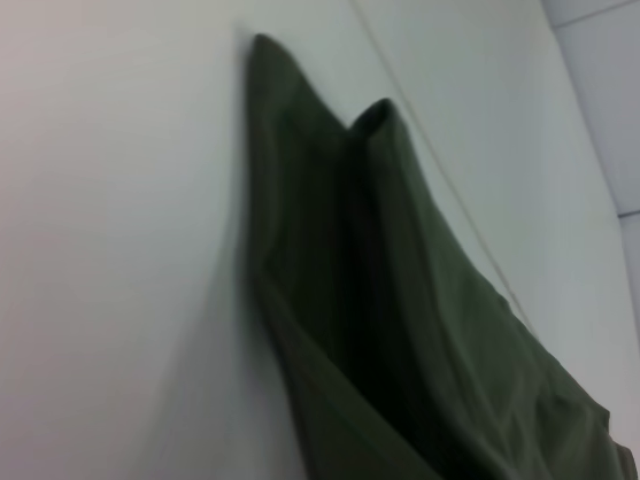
Q1. Find the real distance, not the image one, between the shirt at (408, 343) and point (94, 288). A rough figure will do.
A1. Around 131 millimetres

Q2. Find the real distance, not the image one, between point (374, 159) and point (376, 438). A rough figure will do.
A2. Around 104 millimetres

Q3. Find the real distance, not the image one, between point (450, 169) and point (184, 245). A rough figure will do.
A3. Around 259 millimetres

